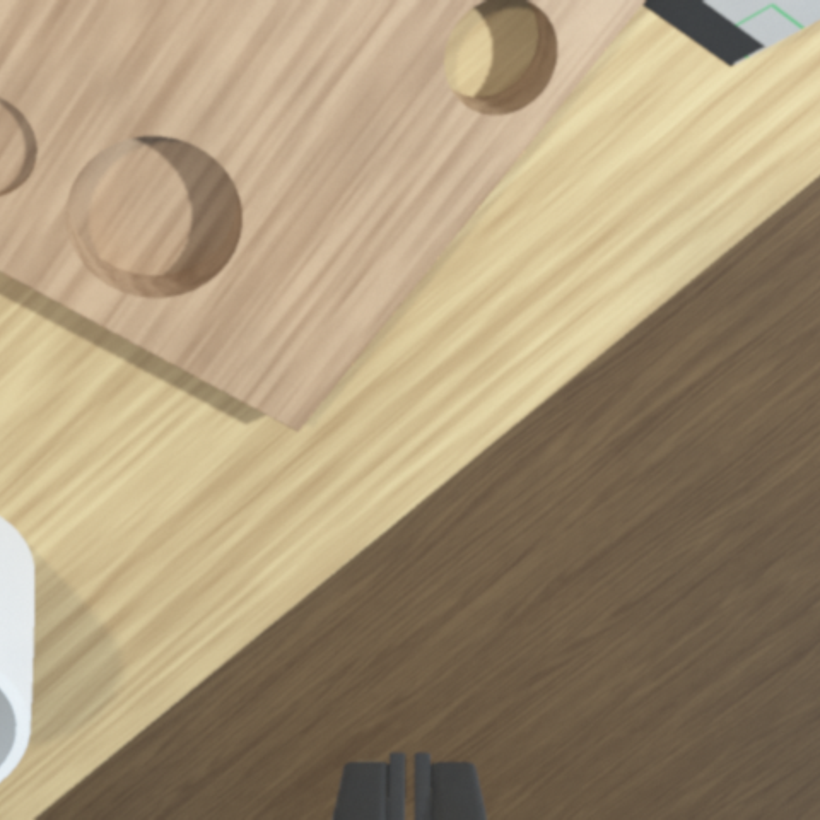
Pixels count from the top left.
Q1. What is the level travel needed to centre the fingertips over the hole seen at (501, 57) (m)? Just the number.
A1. 0.089

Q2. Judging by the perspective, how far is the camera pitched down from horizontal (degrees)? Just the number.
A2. 56

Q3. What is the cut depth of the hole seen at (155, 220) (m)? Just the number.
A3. 0.017

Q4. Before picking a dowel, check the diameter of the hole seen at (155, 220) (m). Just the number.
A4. 0.053

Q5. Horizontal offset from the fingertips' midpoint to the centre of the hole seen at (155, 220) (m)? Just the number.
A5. 0.043

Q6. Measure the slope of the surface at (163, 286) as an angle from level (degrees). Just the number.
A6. 90

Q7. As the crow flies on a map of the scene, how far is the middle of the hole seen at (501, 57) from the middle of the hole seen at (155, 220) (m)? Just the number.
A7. 0.117

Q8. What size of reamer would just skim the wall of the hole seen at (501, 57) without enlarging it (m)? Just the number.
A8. 0.036

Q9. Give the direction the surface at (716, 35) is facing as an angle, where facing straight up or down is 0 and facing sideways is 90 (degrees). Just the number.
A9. 47

